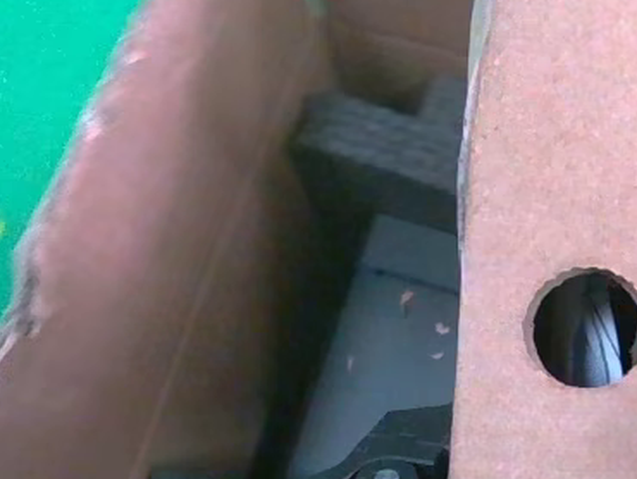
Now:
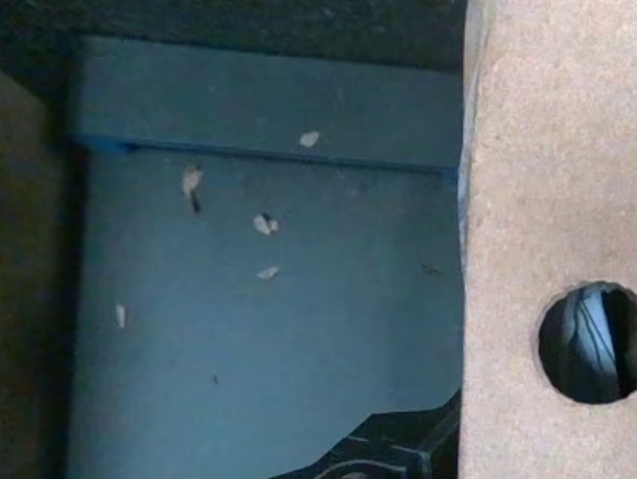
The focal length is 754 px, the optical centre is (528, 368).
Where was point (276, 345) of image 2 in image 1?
[431, 398]
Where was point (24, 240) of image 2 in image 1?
[305, 311]
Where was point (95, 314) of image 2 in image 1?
[334, 359]
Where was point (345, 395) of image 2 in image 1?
hidden
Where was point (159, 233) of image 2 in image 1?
[381, 322]
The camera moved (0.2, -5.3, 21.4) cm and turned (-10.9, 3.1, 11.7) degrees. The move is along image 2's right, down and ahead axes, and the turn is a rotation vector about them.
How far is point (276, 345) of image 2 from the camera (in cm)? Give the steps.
Same point in image 1: (431, 398)
Lens distortion: small
With the camera's turn undone = (431, 398) rotated by (10.9, -3.1, -11.7) degrees = (382, 278)
Disparity in x = 382 - 276 = 106 px
Pixels from centre = 382 - 528 = -146 px
Depth = (focal length * move right - pixels from centre * move ahead) / disparity = (754 * 0.2 - (-146) * 21.4) / 106 = (150.8 - (-3124.4)) / 106 = 3275.2 / 106 = 30.9 cm
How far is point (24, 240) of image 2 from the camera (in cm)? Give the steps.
Same point in image 1: (305, 311)
Lens distortion: small
With the camera's turn undone = (305, 311) rotated by (10.9, -3.1, -11.7) degrees = (231, 215)
Disparity in x = 231 - 24 = 207 px
Pixels from centre = 231 - 528 = -297 px
Depth = (focal length * move right - pixels from centre * move ahead) / disparity = (754 * 0.2 - (-297) * 21.4) / 207 = (150.8 - (-6355.8)) / 207 = 6506.6 / 207 = 31.4 cm
